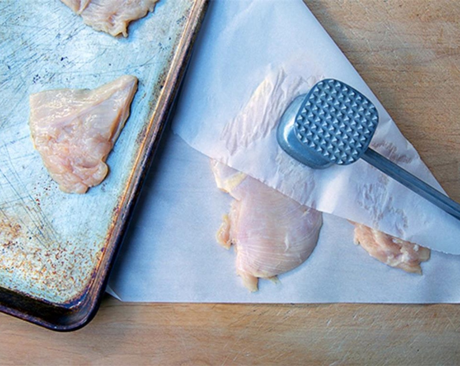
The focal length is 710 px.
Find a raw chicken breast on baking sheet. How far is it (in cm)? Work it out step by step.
Location: (79, 130)
Endpoints: (51, 176), (124, 75)
Apparent size = √((124 − 51)² + (176 − 75)²) = 125 px
Actual size ≈ 10.8 cm
Depth = focal length × actual size / apparent size = 710 × 10.8 / 125 = 61.3 cm
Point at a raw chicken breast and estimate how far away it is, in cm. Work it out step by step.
Location: (264, 227)
Endpoints: (215, 160), (294, 267)
Apparent size = √((294 − 215)² + (267 − 160)²) = 133 px
Actual size ≈ 11.7 cm
Depth = focal length × actual size / apparent size = 710 × 11.7 / 133 = 62.5 cm
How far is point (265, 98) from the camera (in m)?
0.617
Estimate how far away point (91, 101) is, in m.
0.617
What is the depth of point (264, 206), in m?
0.627
